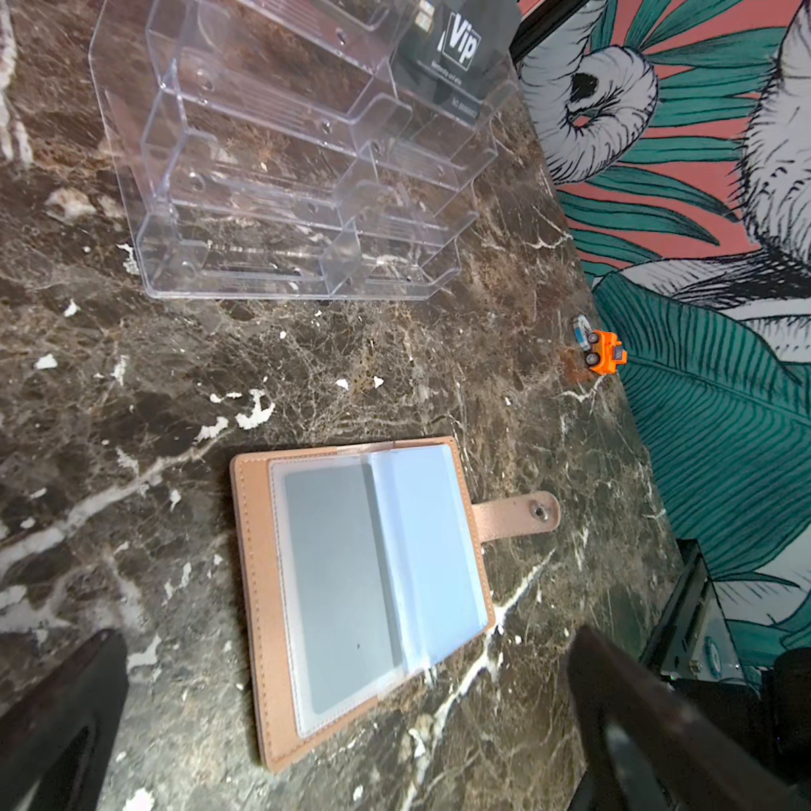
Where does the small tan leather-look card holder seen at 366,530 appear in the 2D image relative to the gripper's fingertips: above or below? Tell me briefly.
In the 2D image, the small tan leather-look card holder seen at 366,530 is above the gripper's fingertips.
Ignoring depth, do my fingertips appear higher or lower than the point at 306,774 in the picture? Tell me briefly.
In the picture, the fingertips appear higher than the point at 306,774.
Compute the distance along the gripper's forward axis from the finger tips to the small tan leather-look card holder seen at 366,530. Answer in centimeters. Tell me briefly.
That'd be 9.9 centimeters.
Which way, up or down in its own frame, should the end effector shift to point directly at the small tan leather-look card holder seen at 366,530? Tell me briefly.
Go down.
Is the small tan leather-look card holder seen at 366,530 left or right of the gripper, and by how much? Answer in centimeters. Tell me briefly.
It's 1.0 centimeters right.
